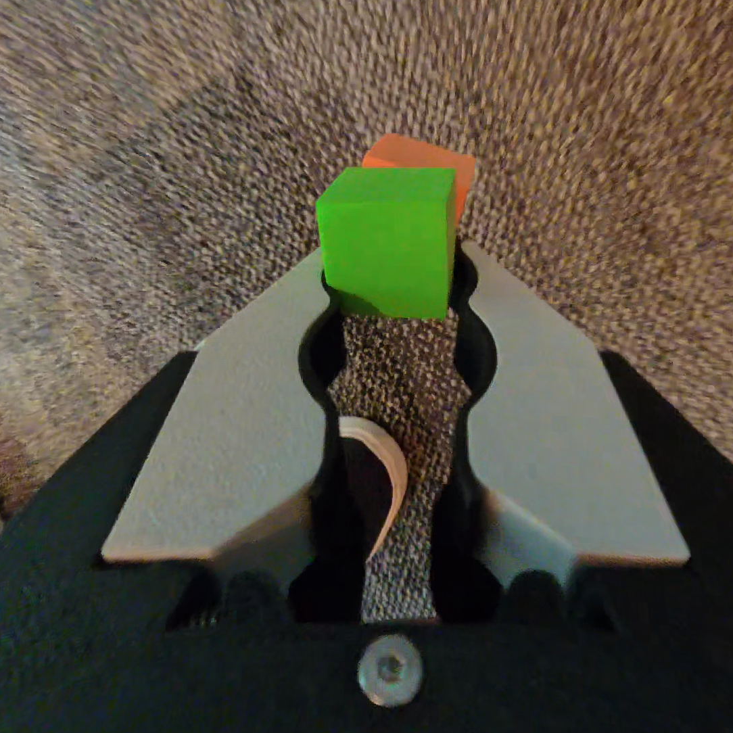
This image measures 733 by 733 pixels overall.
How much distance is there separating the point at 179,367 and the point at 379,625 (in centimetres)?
5.4

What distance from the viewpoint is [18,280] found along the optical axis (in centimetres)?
48.5

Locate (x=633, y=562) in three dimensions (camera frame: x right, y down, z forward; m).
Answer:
(0.031, 0.022, 0.065)

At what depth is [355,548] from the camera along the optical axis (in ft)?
1.446

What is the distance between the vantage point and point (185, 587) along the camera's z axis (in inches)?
2.55

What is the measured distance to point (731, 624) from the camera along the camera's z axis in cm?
5.9

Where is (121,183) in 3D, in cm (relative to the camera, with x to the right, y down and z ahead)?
(-18.6, -14.4, 41.4)

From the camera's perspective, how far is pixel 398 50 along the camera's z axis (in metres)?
0.314

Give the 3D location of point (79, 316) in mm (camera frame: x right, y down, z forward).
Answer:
(-243, -48, 480)

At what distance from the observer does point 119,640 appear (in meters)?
0.061

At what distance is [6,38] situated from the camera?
0.391 meters

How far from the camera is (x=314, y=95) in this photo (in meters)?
0.342

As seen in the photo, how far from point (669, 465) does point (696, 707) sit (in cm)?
3.2

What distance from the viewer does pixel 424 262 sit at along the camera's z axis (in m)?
0.106
